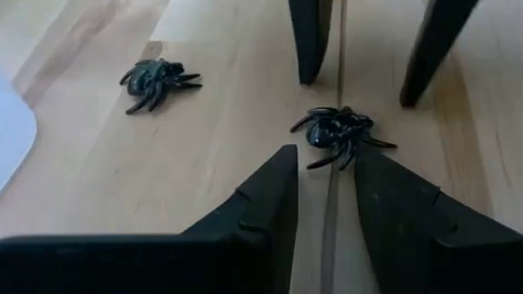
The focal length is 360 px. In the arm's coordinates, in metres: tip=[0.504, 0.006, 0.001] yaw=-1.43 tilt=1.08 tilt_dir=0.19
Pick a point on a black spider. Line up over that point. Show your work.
Black spider: at (338, 131)
Where the gripper would land: (328, 164)
Offset right in the picture ≈ 0.005 m
Offset up in the picture ≈ 0.010 m
Picture right, in the arm's axes = (cos(yaw), sin(yaw)) = (cos(-1.43), sin(-1.43)) = (0.140, -0.990)
Picture up, in the arm's axes = (-sin(yaw), cos(yaw)) = (0.990, 0.140)
Move = offset right × picture right + offset up × picture up = 0.005 × (0.140, -0.990) + 0.010 × (0.990, 0.140) = (0.011, -0.004) m
Goal = tip + move = (0.504, 0.006) + (0.011, -0.004) = (0.515, 0.002) m
Distance to move = √(0.011² + (-0.004)²) = 0.012 m
Lined up before moving (within 0.02 m)? 0.012 < 0.02, so yes
